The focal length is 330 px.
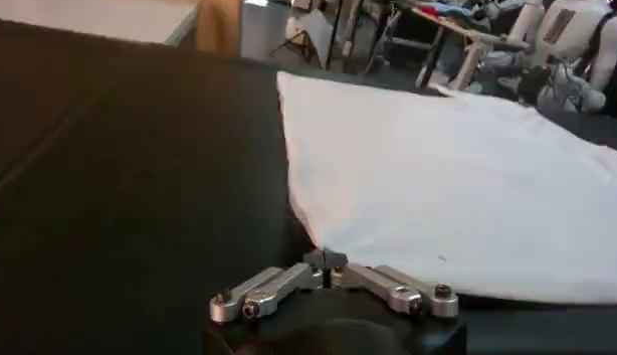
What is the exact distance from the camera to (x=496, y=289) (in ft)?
0.93

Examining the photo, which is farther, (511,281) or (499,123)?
(499,123)

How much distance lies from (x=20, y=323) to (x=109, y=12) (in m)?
0.79

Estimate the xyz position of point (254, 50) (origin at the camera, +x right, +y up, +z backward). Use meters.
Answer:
(-0.558, 1.313, -3.435)

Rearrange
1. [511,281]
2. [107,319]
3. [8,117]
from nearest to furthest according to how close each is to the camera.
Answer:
[107,319] < [511,281] < [8,117]

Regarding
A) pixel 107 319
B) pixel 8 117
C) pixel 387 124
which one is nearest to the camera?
pixel 107 319

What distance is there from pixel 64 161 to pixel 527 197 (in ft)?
1.74

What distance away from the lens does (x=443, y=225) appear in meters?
0.34

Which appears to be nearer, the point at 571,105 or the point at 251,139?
the point at 251,139

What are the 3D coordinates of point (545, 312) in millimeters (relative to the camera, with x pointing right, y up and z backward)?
(201, -114, -280)

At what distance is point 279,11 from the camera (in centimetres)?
532.4

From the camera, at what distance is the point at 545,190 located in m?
0.45

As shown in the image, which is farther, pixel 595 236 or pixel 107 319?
pixel 595 236

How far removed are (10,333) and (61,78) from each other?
15.01 inches

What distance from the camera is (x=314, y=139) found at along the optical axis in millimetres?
439

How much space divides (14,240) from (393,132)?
444 millimetres

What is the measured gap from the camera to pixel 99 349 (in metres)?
0.20

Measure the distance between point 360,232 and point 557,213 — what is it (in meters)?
0.28

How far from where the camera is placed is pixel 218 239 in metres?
0.28

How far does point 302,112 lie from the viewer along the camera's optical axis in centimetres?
49.9

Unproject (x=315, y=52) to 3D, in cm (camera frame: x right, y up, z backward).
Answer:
(6.9, 131.7, -350.5)

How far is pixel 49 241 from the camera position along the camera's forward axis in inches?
9.71

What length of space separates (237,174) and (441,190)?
23.9 centimetres
